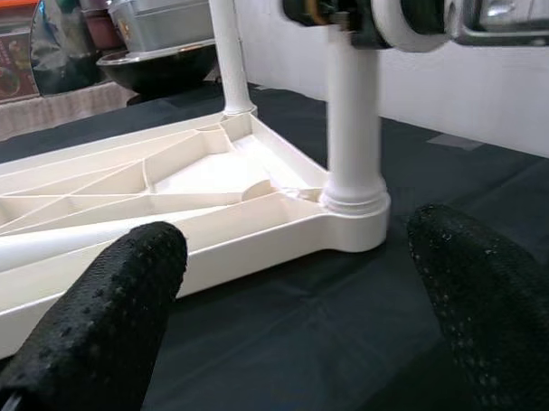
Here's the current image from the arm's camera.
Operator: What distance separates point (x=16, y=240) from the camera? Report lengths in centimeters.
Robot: Roughly 27.2 cm from the viewpoint.
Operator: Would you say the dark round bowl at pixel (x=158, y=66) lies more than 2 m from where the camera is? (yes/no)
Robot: No.
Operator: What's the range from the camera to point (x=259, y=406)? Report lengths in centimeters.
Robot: The depth is 21.4 cm.
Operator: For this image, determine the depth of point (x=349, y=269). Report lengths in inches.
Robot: The camera is 11.6 in from point (x=349, y=269).
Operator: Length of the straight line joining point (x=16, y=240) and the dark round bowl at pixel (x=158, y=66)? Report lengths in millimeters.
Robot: Looks like 726 mm.
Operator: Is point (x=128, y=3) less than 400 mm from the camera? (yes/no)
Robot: No.
